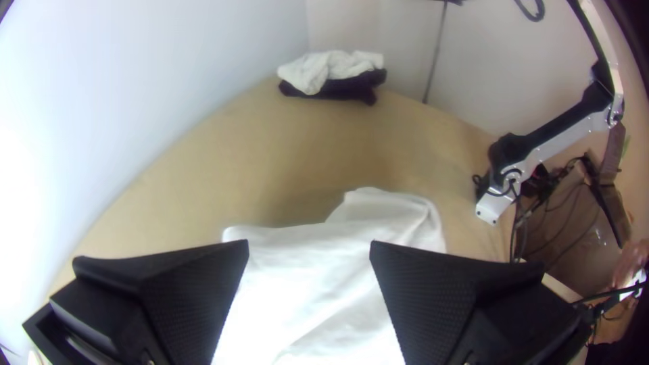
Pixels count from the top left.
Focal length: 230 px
<question>I need to know: is point 194,23 nearer the camera than point 471,255 is?</question>
<answer>no</answer>
<question>So how far away from us is point 380,155 in this picture? Tell me briefly.</question>
<answer>The camera sees point 380,155 at a depth of 446 mm.</answer>
<question>What's nearer the camera in this picture, point 190,272 or point 341,148? Tell me briefly.</question>
<answer>Between point 190,272 and point 341,148, the one that comes first in depth is point 190,272.</answer>
<question>Checking: how far is point 207,14 from my camera right now? Tell me briefly.</question>
<answer>Point 207,14 lies at roughly 482 mm from the camera.</answer>
<question>Is point 503,225 less than 170 mm away from where the picture was taken?</question>
<answer>no</answer>
